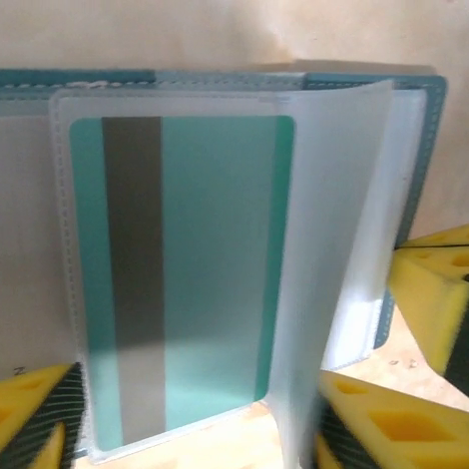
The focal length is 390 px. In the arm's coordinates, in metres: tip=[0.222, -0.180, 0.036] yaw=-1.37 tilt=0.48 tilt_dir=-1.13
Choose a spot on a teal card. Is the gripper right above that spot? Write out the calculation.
Teal card: at (219, 270)
Spot straight below the gripper: (158, 343)
Offset right in the picture ~ 0.019 m
Offset up in the picture ~ 0.020 m
Picture right, in the arm's axes = (cos(yaw), sin(yaw)) = (cos(-1.37), sin(-1.37)) = (0.199, -0.980)
Picture up, in the arm's axes = (-sin(yaw), cos(yaw)) = (0.980, 0.199)
Move = offset right * picture right + offset up * picture up = 0.019 * (0.199, -0.980) + 0.020 * (0.980, 0.199) = (0.023, -0.015) m
New position = tip + move = (0.222, -0.180) + (0.023, -0.015) = (0.245, -0.195) m
Length of the move = sqrt(0.023**2 + (-0.015)**2) = 0.027 m
Lined up (within 0.02 m)? 0.027 >= 0.02, so no
